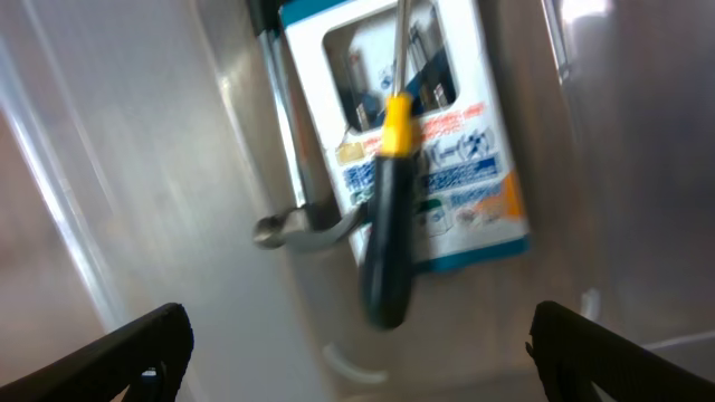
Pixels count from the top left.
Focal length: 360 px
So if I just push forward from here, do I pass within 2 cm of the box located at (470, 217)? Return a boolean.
False
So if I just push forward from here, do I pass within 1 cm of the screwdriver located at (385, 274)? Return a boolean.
False
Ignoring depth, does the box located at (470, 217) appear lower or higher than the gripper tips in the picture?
Higher.
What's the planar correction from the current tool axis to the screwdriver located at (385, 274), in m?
Right by 0.013 m / down by 0.021 m.
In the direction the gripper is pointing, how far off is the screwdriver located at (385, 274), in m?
0.054 m.
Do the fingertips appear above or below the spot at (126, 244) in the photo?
Below.
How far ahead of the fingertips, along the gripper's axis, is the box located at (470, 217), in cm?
6.5 cm.
